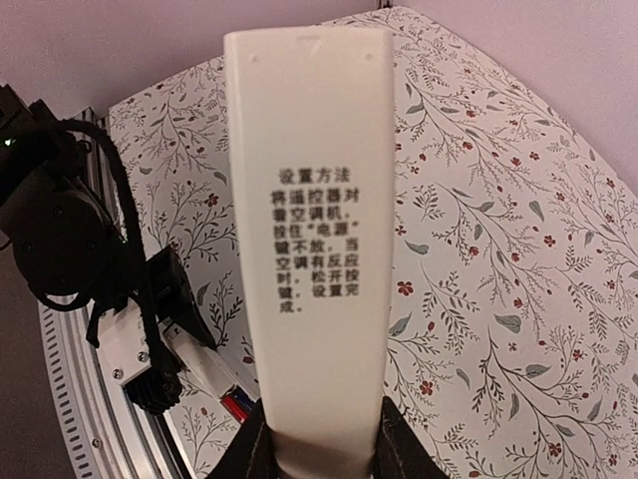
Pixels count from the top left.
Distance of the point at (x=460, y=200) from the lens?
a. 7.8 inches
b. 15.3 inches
b

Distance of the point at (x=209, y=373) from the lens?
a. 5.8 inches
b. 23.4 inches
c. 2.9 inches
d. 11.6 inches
d

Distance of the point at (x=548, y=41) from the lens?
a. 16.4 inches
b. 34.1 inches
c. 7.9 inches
a

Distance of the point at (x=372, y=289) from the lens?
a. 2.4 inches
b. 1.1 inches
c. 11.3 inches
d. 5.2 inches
a

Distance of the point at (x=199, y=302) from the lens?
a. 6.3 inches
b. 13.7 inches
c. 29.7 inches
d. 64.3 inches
b

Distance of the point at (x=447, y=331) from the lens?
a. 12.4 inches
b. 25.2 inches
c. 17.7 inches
a

